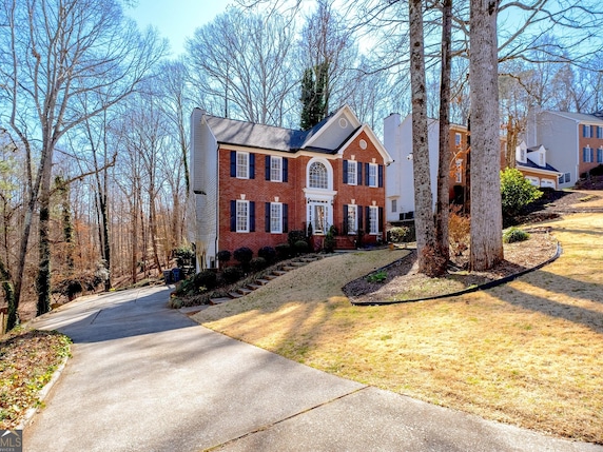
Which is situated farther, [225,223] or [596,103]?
[596,103]

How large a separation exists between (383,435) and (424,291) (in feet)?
17.2

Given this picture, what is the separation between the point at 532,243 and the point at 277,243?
38.2 feet

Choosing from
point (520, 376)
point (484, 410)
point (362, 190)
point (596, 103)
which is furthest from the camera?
point (596, 103)

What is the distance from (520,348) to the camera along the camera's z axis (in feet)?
14.4

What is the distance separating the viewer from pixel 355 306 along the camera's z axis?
792cm

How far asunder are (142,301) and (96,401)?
1305cm

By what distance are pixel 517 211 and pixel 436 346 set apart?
51.3 feet

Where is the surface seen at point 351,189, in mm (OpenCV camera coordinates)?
(3096, -2302, 19856)

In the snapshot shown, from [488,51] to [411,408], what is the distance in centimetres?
858

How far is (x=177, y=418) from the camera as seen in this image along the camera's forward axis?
3363 mm

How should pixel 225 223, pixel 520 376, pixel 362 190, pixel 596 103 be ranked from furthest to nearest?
pixel 596 103, pixel 362 190, pixel 225 223, pixel 520 376

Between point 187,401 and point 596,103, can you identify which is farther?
point 596,103

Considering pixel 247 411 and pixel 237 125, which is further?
pixel 237 125

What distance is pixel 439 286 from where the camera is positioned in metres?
7.64

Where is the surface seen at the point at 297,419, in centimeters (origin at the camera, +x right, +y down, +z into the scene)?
(-4, 194, 318)

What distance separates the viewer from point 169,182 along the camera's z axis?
3243 centimetres

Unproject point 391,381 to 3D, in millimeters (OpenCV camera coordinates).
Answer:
(1104, 1920, 3935)

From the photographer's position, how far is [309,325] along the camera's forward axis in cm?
710

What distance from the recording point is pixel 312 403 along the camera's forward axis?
3519mm

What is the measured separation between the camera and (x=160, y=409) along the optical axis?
3.61 metres

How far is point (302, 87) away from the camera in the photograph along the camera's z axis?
27.4m

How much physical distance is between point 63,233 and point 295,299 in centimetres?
2088
